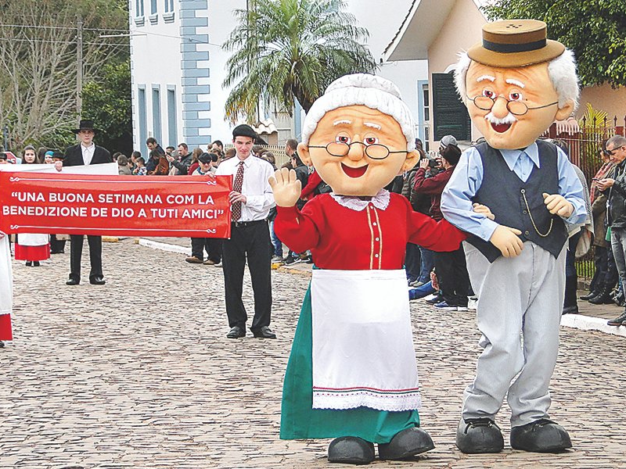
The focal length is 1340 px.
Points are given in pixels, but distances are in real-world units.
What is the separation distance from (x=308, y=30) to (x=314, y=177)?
23.7 metres

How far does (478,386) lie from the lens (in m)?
7.29

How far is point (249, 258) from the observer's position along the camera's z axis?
1270 cm

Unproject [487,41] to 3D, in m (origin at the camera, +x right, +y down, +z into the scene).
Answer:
(0.97, -1.08, 7.46)

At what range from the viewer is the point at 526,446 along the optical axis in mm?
7266

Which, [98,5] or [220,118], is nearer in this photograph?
[220,118]

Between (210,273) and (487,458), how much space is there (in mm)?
13424

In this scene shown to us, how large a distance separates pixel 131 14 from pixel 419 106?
1706 centimetres

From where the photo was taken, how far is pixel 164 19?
43.5 meters

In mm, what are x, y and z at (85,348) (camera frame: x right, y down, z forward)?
(-2086, 1045, 12296)

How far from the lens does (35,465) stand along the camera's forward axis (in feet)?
24.3

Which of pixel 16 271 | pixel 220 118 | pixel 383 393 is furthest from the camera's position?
pixel 220 118

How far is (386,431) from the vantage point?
7.13 m

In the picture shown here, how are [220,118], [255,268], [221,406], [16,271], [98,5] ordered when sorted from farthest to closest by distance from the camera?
[98,5] → [220,118] → [16,271] → [255,268] → [221,406]

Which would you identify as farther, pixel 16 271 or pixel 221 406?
pixel 16 271

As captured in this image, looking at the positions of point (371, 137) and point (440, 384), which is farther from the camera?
point (440, 384)

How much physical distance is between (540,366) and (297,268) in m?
13.7

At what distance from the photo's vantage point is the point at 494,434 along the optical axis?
7.23 metres

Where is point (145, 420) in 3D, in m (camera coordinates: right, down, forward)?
(-1.08, 1.21, 8.69)

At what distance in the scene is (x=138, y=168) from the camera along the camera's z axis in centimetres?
2976

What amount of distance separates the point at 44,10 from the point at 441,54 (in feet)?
87.0

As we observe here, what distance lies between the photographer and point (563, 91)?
746cm

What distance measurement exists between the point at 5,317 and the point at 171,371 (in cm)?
222
